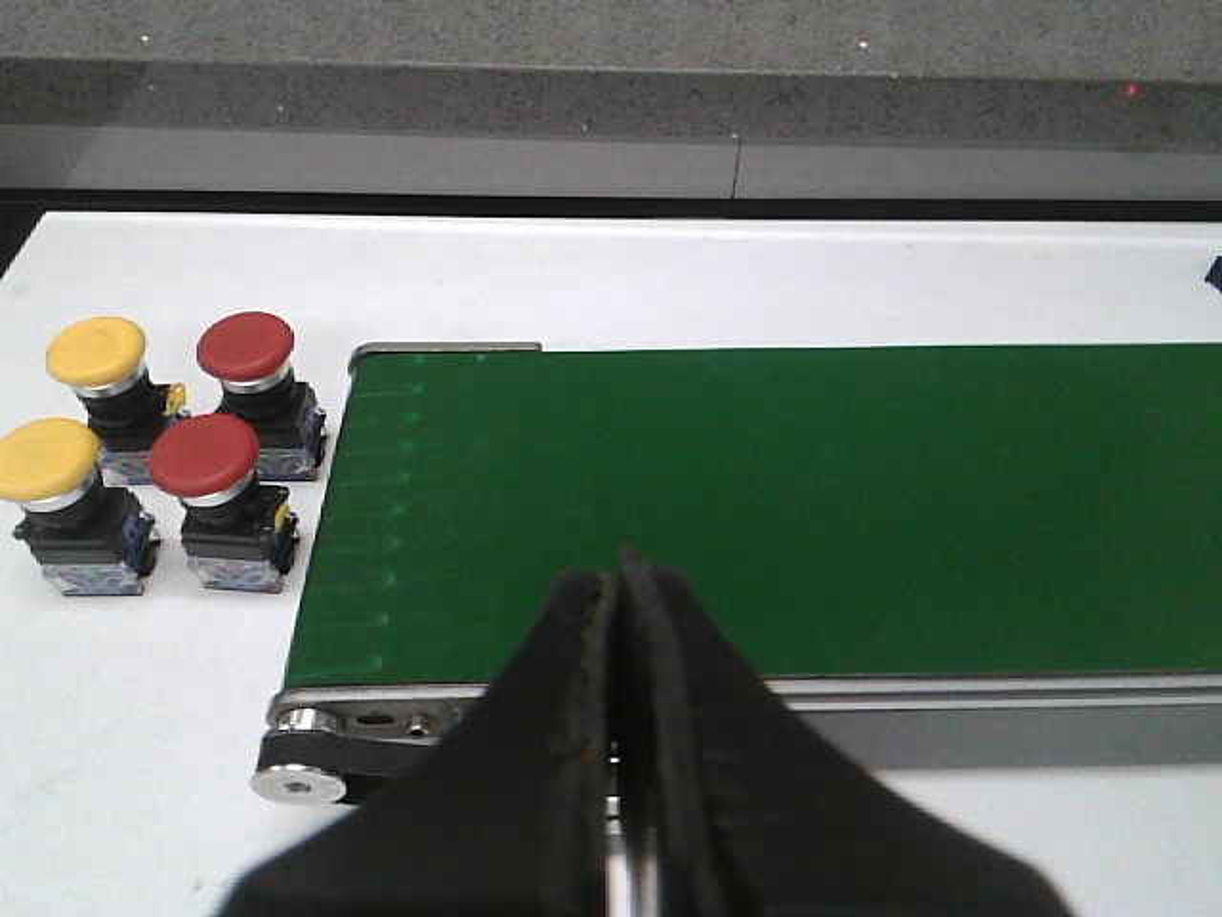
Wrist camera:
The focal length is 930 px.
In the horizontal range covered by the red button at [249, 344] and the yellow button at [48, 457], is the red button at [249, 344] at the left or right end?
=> Right
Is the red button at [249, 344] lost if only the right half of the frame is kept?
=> Yes
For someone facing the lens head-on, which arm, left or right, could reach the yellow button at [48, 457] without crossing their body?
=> Right
